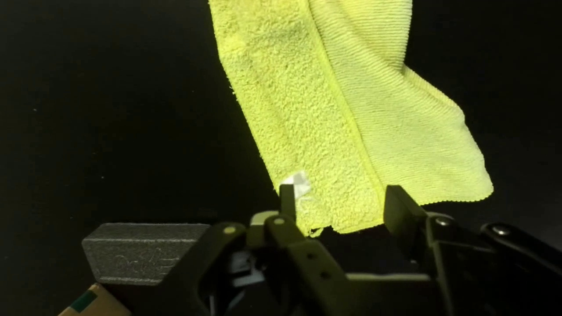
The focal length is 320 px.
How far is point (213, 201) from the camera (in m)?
0.296
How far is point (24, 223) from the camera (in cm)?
37.1
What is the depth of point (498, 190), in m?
0.231
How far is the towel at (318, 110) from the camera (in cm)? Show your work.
True span ~ 12.1 cm
Edges: (254, 138), (412, 71)
Span in the image = sqrt((412 - 254)**2 + (138 - 71)**2) = 172 px
Distance from the camera = focal length * true span / span in the image = 320 * 12.1 / 172 = 22.5 cm
